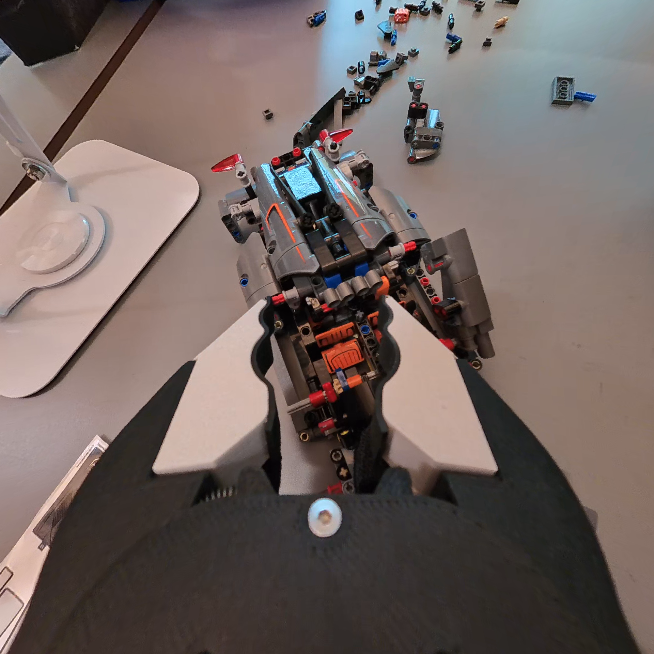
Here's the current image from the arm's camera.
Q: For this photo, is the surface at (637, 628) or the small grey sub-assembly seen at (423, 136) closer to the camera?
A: The surface at (637, 628) is closer.
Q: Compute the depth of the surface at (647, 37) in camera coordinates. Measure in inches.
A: Roughly 10 inches from the viewpoint.
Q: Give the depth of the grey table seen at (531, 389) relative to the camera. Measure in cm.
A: The depth is 17 centimeters.
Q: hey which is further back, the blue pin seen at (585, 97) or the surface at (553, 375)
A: The blue pin seen at (585, 97) is deeper.
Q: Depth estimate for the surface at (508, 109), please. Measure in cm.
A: The surface at (508, 109) sits about 25 centimeters away.
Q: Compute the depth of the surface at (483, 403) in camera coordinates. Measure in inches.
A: About 3 inches.
